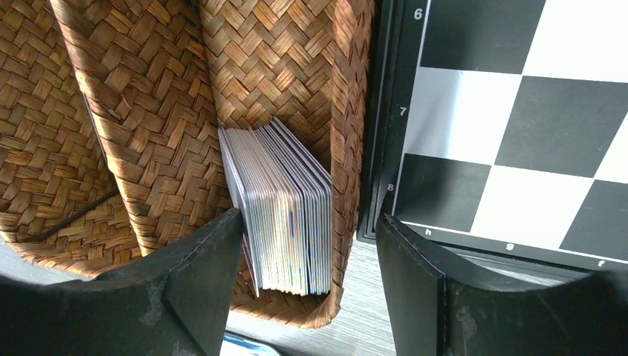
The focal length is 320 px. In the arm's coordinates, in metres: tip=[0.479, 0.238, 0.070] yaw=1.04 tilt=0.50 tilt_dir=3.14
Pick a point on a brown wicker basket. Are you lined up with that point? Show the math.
Brown wicker basket: at (175, 58)
Where the gripper would land: (309, 215)
Error right in the picture ≈ -0.074 m
Error up in the picture ≈ 0.065 m
Picture right, in the arm's axes = (cos(yaw), sin(yaw)) = (cos(1.04), sin(1.04)) = (0.506, 0.862)
Picture up, in the arm's axes = (-sin(yaw), cos(yaw)) = (-0.862, 0.506)
Move = error right * picture right + error up * picture up = -0.074 * (0.506, 0.862) + 0.065 * (-0.862, 0.506) = (-0.093, -0.031) m
Goal = tip + move = (0.479, 0.238) + (-0.093, -0.031) = (0.386, 0.207) m
Distance to move = sqrt((-0.093)^2 + (-0.031)^2) = 0.098 m
Lined up (within 0.02 m)? 0.098 >= 0.02, so no
